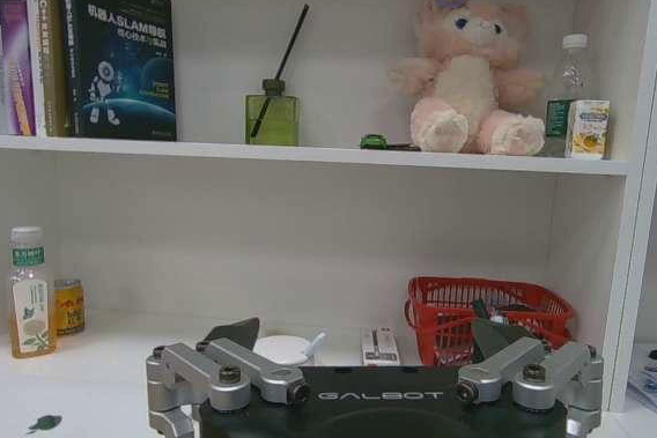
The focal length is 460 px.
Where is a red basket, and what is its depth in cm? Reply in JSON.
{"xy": [440, 313], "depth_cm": 66.4}
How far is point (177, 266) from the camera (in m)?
0.871
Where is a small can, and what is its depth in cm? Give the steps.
Pixel: (69, 294)
Edges: (68, 278), (71, 332)
Apparent size = √((71 - 68)² + (332 - 278)²) = 54 px
Physical size ≈ 9.2 cm
Depth = focal length · physical size / apparent size = 460 · 9.2 / 54 = 78.4 cm
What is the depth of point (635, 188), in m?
0.562
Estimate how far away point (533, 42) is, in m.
0.749
